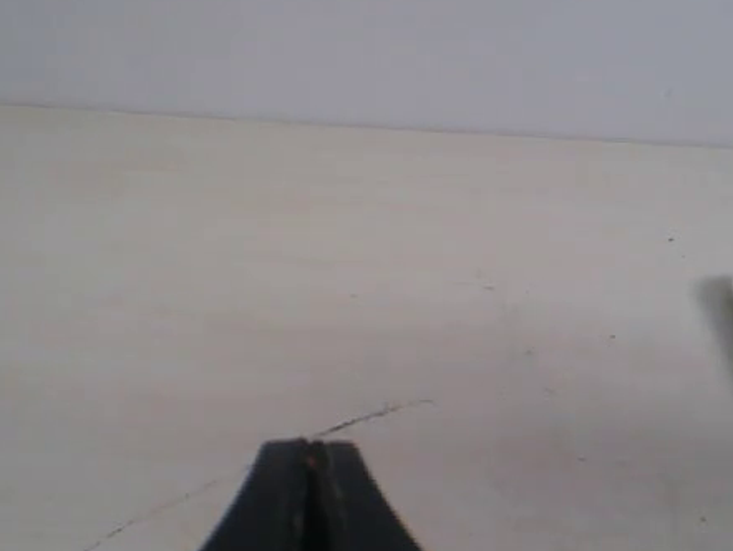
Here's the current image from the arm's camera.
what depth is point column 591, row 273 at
approx. 52.4 centimeters
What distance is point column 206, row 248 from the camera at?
approx. 52.0 centimeters
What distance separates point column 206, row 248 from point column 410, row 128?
approx. 25.3 centimeters
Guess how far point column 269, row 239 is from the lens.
approx. 53.5 centimeters
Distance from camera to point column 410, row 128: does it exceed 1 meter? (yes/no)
no
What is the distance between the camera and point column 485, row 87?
approx. 67.9 centimeters
